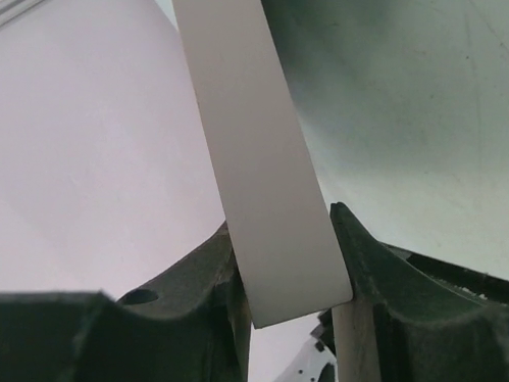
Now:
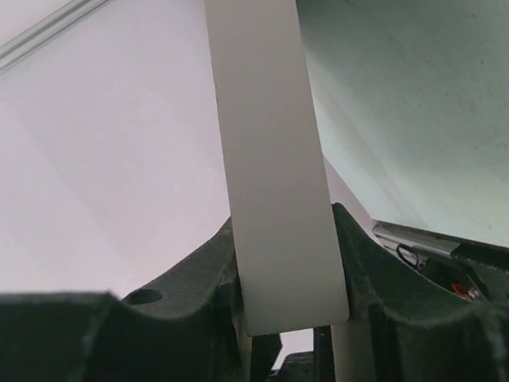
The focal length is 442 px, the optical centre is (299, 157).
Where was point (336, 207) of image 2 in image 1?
on the gripper
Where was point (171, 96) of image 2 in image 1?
[118, 101]
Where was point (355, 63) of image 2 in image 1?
[307, 82]
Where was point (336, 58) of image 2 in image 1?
[288, 74]
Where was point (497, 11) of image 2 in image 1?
[446, 52]
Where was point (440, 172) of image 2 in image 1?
[391, 190]
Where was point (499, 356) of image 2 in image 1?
on the gripper
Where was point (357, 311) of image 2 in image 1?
on the gripper
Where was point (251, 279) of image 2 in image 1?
moved
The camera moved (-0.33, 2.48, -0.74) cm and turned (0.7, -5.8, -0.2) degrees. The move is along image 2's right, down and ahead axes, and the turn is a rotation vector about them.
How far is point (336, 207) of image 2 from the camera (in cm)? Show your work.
In image 1: it moves with the camera, so can't triangulate
Estimated depth ≈ 13.5 cm
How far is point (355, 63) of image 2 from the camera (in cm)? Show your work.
In image 1: (307, 82)
Lens distortion: small
Corrected for the turn = (307, 82) rotated by (-0.7, 5.8, 0.2) degrees = (352, 87)
Parallax in y = 87 - 63 = 24 px
Pixels from centre = 87 - 157 = -70 px
Depth = (focal length × move down - pixels from centre × move ahead) / parallax = (442 × 2.48 - (-70) × (-0.74)) / 24 = (1096.16 - 51.8) / 24 = 1044.36 / 24 = 43.5 cm
